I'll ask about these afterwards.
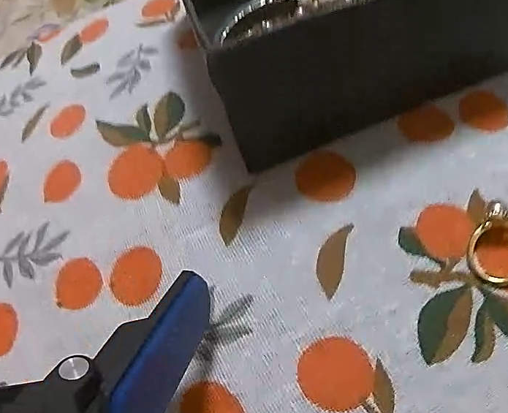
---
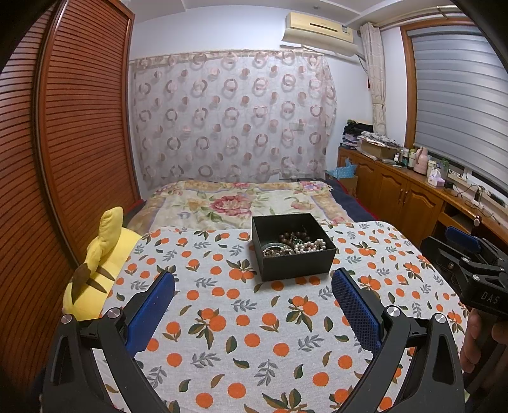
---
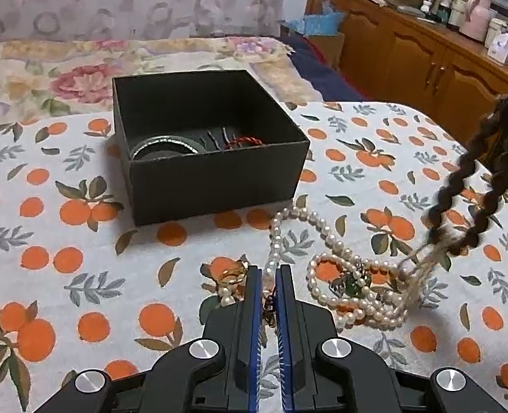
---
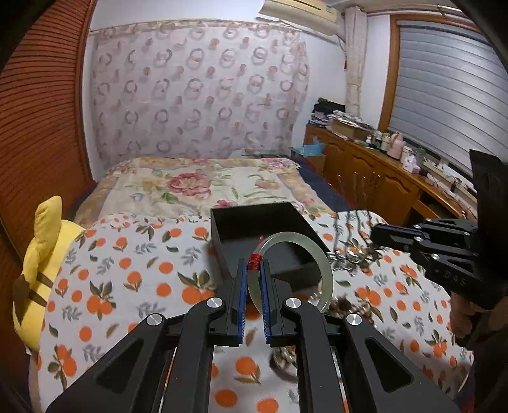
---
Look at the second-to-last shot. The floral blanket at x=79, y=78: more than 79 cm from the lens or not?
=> Yes
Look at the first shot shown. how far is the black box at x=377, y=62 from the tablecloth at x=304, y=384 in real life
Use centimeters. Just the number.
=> 10.1
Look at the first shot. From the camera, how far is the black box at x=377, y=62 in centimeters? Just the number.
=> 13.5
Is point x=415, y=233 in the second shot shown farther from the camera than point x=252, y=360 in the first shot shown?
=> Yes
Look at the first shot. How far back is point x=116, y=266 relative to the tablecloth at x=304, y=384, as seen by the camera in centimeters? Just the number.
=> 3.5
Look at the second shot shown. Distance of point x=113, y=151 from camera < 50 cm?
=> No
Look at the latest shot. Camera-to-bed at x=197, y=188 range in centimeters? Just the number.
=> 101.7
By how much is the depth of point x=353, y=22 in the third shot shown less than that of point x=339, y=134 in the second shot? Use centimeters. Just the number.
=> 33.1
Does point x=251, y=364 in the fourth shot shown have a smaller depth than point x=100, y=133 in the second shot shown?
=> Yes
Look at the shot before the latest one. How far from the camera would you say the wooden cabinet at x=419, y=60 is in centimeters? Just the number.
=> 144.6
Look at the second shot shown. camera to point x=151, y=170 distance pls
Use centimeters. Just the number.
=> 203.0
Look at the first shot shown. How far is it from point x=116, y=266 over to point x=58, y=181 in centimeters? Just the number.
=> 5.6
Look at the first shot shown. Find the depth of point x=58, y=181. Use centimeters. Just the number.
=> 18.4
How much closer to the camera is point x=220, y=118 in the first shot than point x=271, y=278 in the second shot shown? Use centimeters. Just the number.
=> 13.5
